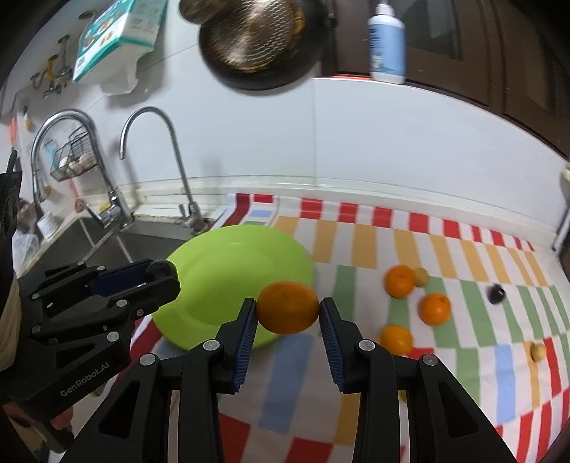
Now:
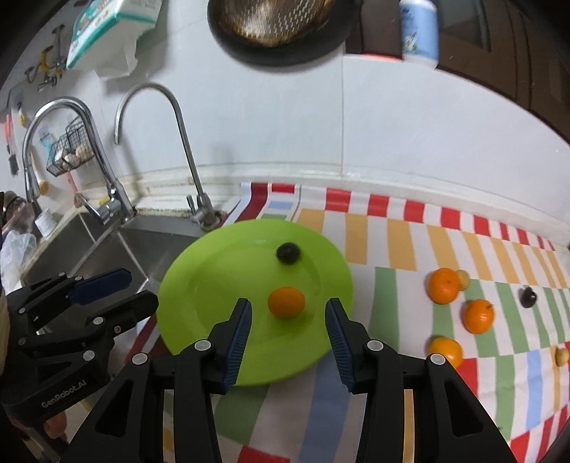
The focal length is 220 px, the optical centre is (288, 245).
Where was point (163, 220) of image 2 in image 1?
[158, 226]
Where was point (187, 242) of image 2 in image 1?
[179, 245]
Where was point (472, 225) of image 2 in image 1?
[442, 229]
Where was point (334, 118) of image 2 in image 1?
[307, 135]
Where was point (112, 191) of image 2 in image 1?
[113, 197]
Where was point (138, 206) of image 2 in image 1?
[136, 212]
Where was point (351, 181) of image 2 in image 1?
[323, 191]
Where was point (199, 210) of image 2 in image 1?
[189, 217]
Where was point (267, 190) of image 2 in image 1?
[249, 200]
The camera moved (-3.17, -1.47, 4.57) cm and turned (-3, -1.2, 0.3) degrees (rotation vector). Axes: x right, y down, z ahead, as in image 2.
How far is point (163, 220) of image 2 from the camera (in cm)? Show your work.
Match in image 1: (158, 226)
Lens distortion: too large to triangulate
Estimated depth ≈ 40.7 cm
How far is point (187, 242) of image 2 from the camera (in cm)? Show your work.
Match in image 1: (179, 245)
Lens distortion: too large to triangulate
Estimated depth ≈ 35.1 cm
